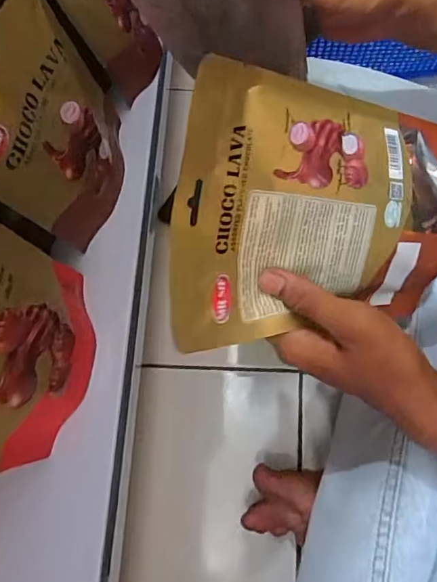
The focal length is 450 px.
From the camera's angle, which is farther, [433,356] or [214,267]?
[433,356]

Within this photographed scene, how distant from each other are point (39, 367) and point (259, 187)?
24.5 centimetres

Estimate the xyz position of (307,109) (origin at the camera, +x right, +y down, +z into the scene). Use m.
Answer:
(0.060, -0.123, 0.275)

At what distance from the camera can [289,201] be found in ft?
0.96

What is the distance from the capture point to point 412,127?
0.32 m

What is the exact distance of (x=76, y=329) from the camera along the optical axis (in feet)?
1.65

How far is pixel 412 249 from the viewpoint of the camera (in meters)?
0.33

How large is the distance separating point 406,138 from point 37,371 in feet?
1.15

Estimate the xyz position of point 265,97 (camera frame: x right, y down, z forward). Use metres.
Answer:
(0.030, -0.123, 0.262)

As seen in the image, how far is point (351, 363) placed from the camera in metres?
0.30

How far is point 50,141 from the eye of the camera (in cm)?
38.7

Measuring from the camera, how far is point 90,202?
484 mm

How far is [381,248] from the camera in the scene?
323 mm

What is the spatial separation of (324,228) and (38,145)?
24.5 centimetres

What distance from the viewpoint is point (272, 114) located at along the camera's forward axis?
0.27 meters

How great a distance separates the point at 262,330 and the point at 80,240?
27.1cm

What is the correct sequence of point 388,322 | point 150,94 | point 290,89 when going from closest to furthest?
point 290,89, point 388,322, point 150,94

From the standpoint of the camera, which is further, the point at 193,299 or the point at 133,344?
the point at 133,344

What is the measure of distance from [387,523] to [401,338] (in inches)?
5.22

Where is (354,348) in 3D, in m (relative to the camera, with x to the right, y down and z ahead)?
(0.088, 0.031, 0.294)

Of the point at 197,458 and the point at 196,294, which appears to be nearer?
the point at 196,294

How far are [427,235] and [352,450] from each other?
0.621 ft

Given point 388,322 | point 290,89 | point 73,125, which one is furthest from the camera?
point 73,125
